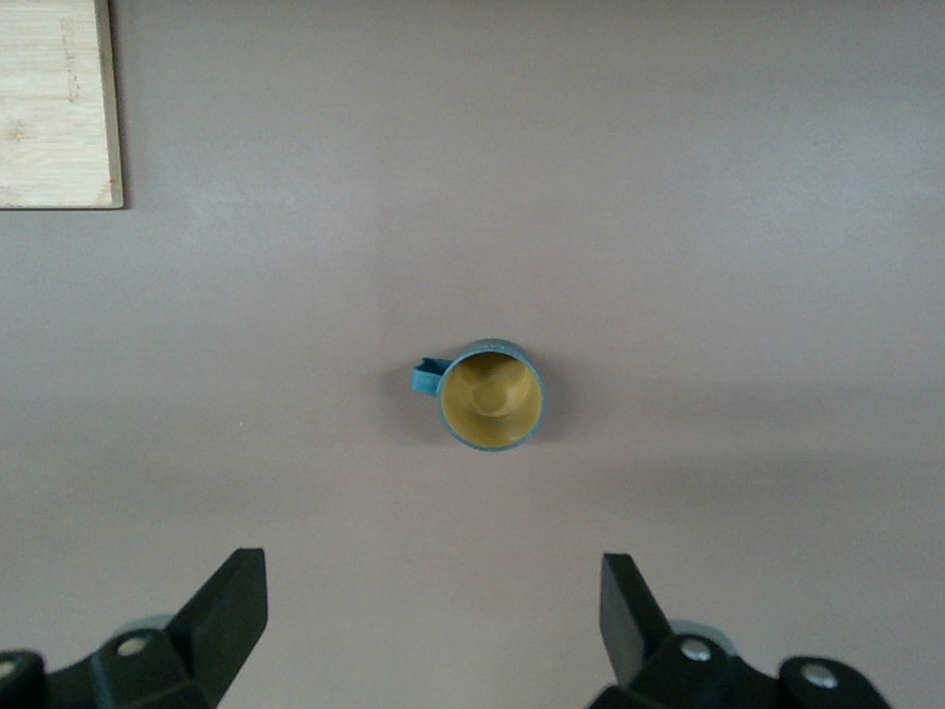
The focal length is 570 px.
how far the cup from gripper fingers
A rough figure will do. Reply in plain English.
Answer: Around 0.37 metres to the cup.
